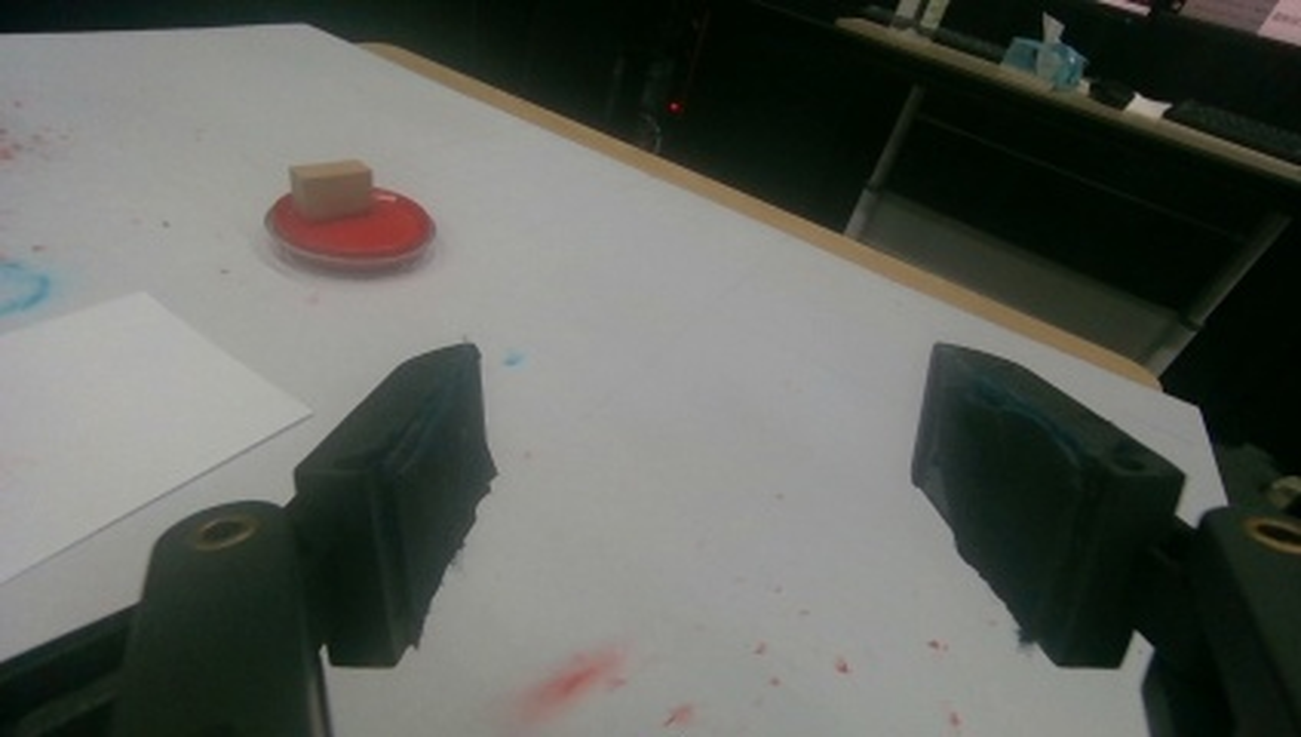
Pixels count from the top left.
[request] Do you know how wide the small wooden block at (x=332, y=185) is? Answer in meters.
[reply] 0.025m
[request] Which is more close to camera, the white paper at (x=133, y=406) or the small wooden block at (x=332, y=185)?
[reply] the white paper
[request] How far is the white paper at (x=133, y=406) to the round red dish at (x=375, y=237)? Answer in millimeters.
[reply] 132mm
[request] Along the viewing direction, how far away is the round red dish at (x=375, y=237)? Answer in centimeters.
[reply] 32.7cm
